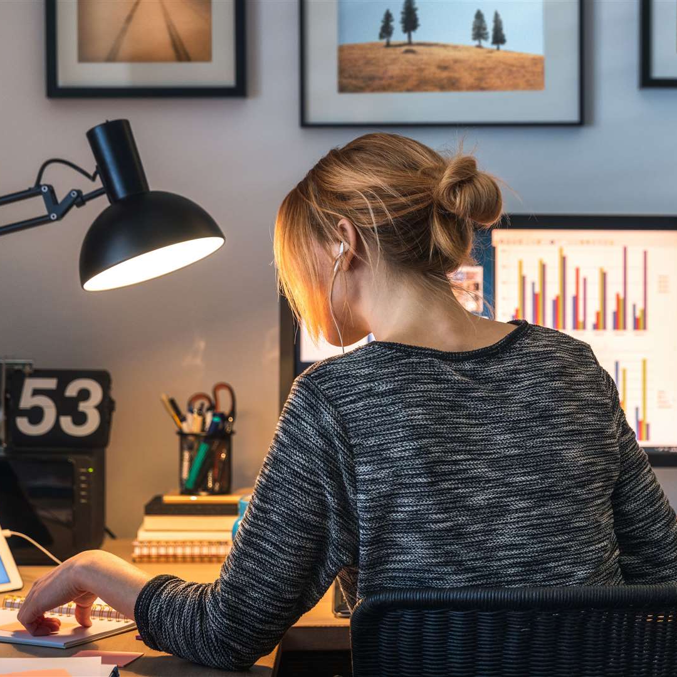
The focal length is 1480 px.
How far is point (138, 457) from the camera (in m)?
2.02
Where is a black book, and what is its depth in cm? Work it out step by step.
Position in the image: (188, 508)
Edges: (145, 506), (237, 509)
Span in pixels = √((237 − 145)² + (509 − 506)²) = 92 px
Physical span ≈ 11.2 cm
Distance = focal length × physical span ÷ span in pixels = 1480 × 11.2 ÷ 92 = 180.2 cm
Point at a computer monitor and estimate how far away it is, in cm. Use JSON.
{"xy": [595, 307], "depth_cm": 189.1}
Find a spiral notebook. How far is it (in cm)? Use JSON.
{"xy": [19, 635], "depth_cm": 148.1}
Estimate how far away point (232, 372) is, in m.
2.02
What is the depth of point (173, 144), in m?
2.00
